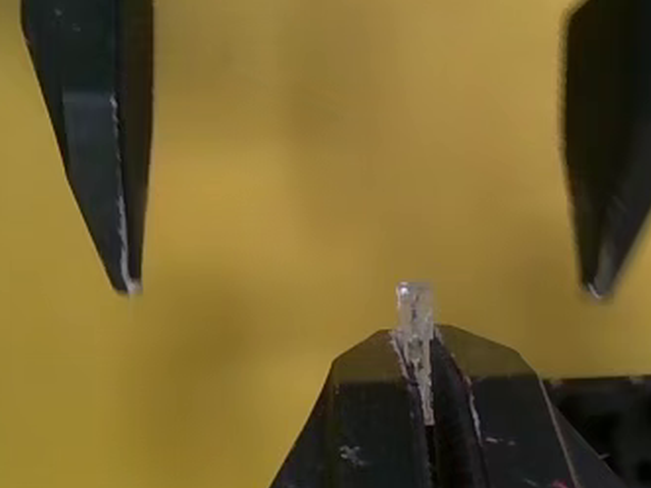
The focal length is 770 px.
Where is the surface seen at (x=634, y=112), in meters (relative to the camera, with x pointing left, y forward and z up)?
(-0.049, 0.123, 0.021)

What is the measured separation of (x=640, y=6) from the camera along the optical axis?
122 millimetres

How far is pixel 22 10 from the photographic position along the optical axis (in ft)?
0.395

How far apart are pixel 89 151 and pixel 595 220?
0.283 feet

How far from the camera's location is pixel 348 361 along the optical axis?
0.085 metres

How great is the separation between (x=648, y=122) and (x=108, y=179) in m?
0.086

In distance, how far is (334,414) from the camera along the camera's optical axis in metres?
0.073

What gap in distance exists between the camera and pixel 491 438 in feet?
0.224

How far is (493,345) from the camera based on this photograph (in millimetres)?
87

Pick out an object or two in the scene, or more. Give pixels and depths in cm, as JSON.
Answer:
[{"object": "tiny pale fuse", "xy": [410, 310], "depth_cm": 10.2}]

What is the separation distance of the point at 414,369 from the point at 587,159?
7.1 centimetres

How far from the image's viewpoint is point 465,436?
0.071 metres

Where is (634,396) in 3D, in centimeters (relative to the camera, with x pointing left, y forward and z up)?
(-6.0, 14.8, -3.0)

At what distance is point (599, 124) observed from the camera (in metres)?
0.134
